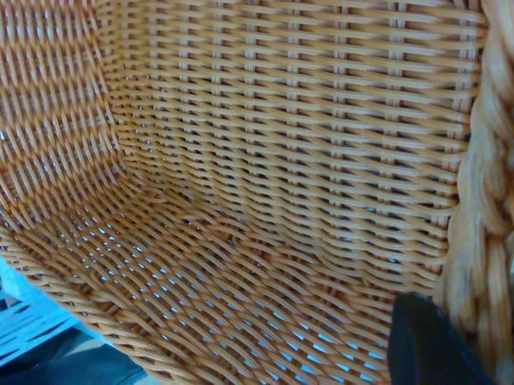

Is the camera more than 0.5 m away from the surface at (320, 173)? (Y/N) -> N.
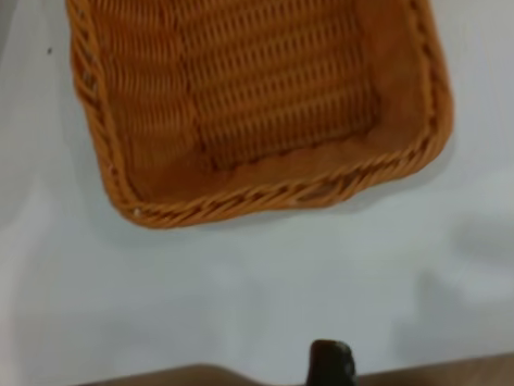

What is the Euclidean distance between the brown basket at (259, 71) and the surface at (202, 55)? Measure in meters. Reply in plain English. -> Straight line: 0.043 m.
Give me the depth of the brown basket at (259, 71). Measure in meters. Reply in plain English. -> Somewhere near 0.443 m.
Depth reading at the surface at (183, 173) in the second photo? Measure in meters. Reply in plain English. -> 0.427 m.
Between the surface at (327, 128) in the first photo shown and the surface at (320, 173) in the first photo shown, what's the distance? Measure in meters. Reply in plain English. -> Somewhere around 0.024 m.
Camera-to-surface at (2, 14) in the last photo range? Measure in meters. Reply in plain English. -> 0.503 m, roughly.
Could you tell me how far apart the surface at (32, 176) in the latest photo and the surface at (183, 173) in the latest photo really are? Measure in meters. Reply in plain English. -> About 0.130 m, straight-line.
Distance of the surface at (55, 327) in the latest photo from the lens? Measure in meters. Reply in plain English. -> 0.472 m.
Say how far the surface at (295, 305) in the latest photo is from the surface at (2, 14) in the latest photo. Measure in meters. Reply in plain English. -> Roughly 0.307 m.
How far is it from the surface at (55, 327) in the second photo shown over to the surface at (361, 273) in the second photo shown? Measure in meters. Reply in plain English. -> I get 0.219 m.
